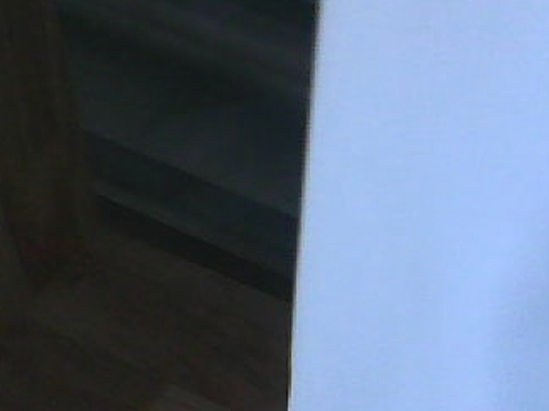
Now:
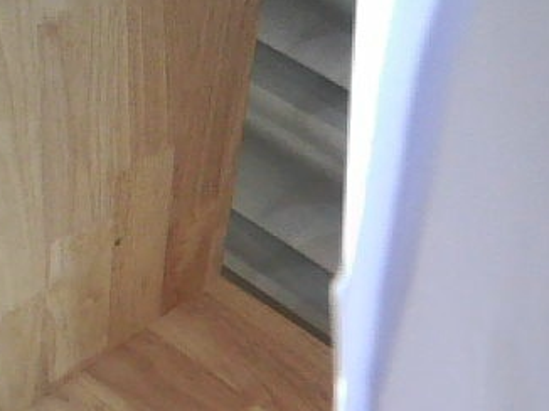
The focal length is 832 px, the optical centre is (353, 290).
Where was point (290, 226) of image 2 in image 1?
[175, 143]
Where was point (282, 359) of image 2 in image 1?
[194, 316]
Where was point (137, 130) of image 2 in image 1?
out of view
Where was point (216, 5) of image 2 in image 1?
out of view
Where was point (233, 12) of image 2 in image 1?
out of view
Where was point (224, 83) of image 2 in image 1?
out of view
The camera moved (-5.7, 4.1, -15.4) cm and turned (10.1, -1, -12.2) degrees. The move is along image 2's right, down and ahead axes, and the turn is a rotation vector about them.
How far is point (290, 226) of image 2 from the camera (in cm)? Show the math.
In image 1: (175, 143)
Lens distortion: small
Without the rotation = (175, 143) rotated by (-10.1, 1, 12.2) degrees = (212, 258)
Disparity in x = 212 - 290 = -78 px
Pixels from centre = 212 - 353 = -141 px
Depth = (focal length * move right - pixels from centre * move ahead) / disparity = (832 * (-5.7) - (-141) * (-15.4)) / (-78) = (-4742.4 - 2171.4) / (-78) = -6913.8 / (-78) = 88.6 cm
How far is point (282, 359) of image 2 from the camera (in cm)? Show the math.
In image 1: (194, 316)
Lens distortion: small
Without the rotation = (194, 316) rotated by (-10.1, 1, 12.2) degrees = (189, 430)
Disparity in x = 189 - 282 = -93 px
Pixels from centre = 189 - 353 = -164 px
Depth = (focal length * move right - pixels from centre * move ahead) / disparity = (832 * (-5.7) - (-164) * (-15.4)) / (-93) = (-4742.4 - 2525.6) / (-93) = -7268 / (-93) = 78.2 cm
